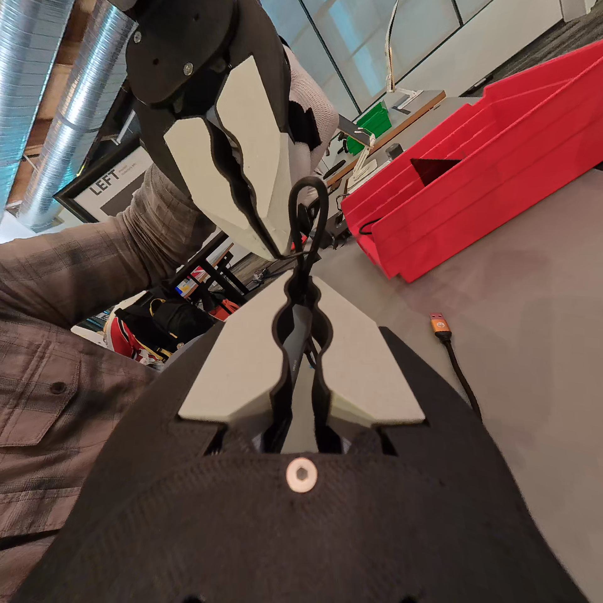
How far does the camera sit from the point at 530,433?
15.9 cm

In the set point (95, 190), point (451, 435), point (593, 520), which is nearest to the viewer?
point (451, 435)

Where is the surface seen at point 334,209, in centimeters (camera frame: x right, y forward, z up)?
(15.3, 117.0, 42.6)

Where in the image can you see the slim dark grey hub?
[293,339]

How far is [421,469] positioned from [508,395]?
0.183 metres

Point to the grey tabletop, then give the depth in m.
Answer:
[489,293], 0.251 m

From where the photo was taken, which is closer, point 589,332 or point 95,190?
point 589,332

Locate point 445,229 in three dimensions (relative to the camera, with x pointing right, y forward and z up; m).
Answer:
(0.171, 0.300, 0.085)

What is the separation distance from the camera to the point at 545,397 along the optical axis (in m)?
0.167

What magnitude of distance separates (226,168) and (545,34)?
568.8 cm

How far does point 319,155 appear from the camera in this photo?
163 millimetres

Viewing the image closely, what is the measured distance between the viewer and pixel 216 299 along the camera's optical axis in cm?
275.5

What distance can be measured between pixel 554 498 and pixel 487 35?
5396mm

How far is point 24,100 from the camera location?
7.666ft

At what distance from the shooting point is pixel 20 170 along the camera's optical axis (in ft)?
12.056

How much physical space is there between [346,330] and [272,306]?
0.105 ft

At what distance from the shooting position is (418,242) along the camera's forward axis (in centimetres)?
30.6

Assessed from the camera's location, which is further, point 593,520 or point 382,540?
point 593,520

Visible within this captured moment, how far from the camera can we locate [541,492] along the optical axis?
13.9 centimetres
